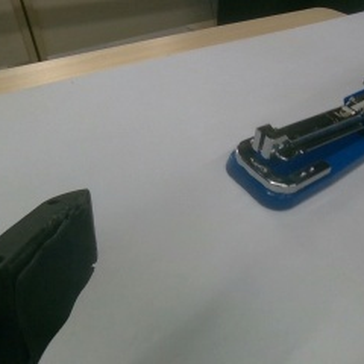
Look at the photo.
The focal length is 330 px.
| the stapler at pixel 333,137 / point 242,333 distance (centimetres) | 14.3 |
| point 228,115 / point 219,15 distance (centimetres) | 137.9 |
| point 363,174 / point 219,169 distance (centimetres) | 10.3 |
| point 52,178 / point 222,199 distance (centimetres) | 11.1 |
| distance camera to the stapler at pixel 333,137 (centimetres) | 21.7 |
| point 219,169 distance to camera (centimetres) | 22.8 |
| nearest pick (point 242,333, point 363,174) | point 242,333 |
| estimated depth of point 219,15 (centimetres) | 146.4 |
